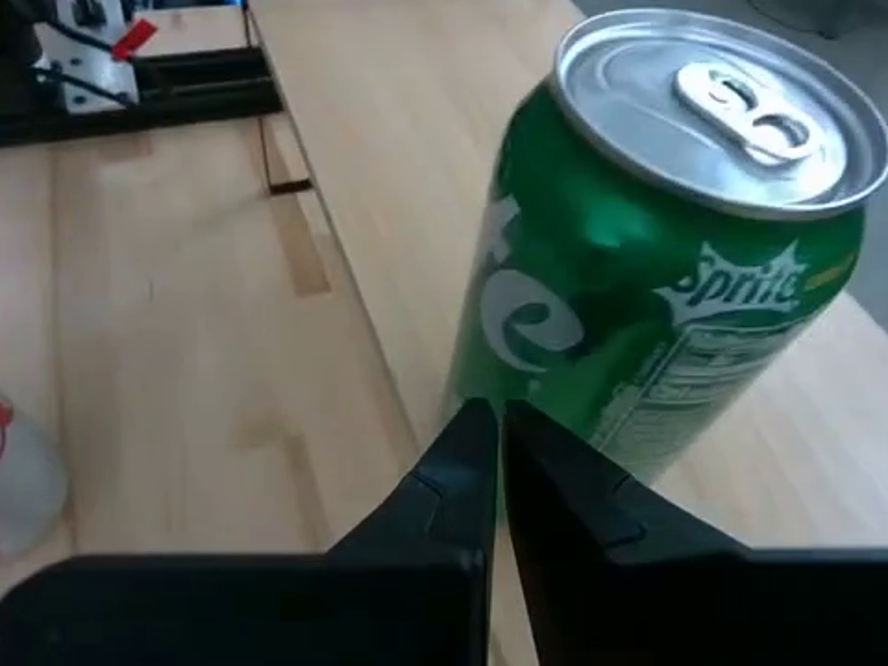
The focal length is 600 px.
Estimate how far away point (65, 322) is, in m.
0.363
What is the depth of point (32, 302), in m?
0.369
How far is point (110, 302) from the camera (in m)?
0.376
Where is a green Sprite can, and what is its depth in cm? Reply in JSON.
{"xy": [698, 148], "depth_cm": 10.3}
